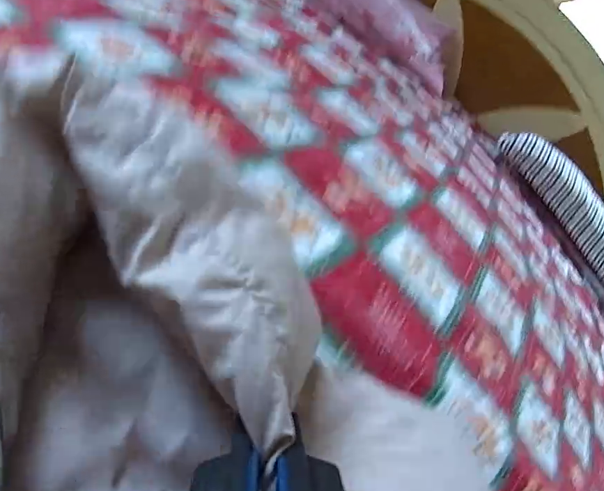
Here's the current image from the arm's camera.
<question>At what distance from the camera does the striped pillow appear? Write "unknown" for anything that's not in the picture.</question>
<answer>989 mm</answer>
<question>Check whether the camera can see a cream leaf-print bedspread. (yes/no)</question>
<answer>No</answer>
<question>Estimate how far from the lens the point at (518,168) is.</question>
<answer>1029 mm</answer>
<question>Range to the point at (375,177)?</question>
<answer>411 mm</answer>
